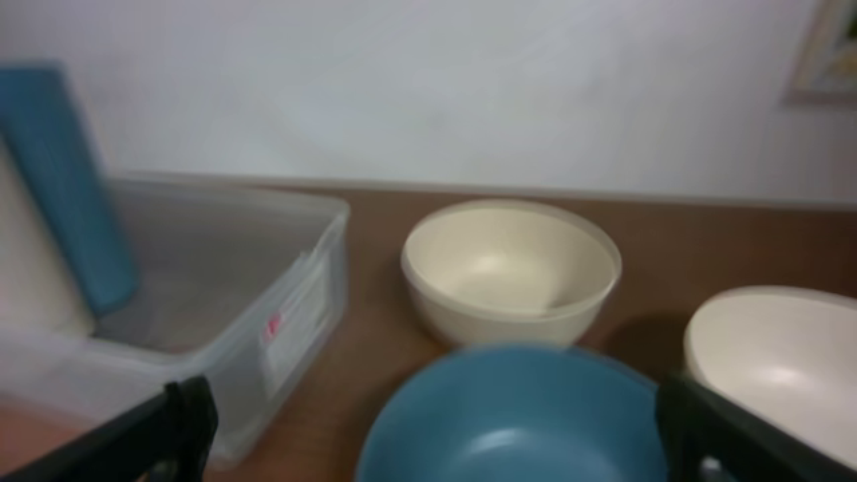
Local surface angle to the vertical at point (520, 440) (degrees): 60
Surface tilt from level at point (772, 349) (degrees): 70
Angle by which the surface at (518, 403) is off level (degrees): 66
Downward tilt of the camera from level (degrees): 31
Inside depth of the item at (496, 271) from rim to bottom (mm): 65
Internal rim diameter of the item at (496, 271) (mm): 159
